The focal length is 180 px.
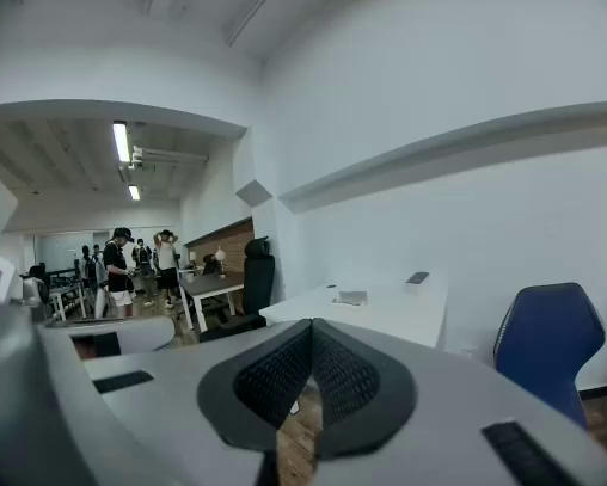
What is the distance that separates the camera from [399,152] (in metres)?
0.75

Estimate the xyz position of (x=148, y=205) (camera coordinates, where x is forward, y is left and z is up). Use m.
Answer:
(4.210, 4.397, 0.995)

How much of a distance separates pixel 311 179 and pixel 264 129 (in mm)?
703

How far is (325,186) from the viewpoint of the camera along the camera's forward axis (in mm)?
1215

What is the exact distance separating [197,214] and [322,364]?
3.90m

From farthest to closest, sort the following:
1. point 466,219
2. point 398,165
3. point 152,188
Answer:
point 152,188
point 398,165
point 466,219

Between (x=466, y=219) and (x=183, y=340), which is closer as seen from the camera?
(x=466, y=219)

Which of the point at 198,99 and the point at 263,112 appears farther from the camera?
the point at 263,112

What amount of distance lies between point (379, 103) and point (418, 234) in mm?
717

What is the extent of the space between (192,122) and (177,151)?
2407 millimetres

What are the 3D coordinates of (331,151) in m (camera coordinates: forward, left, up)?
(0.976, -0.161, 0.543)

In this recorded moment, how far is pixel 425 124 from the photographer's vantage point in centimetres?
59.7

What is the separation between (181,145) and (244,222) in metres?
2.24

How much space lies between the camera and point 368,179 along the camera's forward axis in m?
0.98

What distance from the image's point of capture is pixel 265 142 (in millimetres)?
1348

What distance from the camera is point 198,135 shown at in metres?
2.52

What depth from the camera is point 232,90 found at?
1239mm

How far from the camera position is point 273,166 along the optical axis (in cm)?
137.8

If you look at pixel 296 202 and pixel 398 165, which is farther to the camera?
pixel 296 202

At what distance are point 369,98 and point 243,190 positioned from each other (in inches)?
45.25

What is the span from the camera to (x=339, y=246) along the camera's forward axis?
1.19 m

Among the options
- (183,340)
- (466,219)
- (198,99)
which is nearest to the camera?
(466,219)

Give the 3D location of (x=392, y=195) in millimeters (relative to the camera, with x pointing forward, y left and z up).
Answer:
(897, -487, 261)
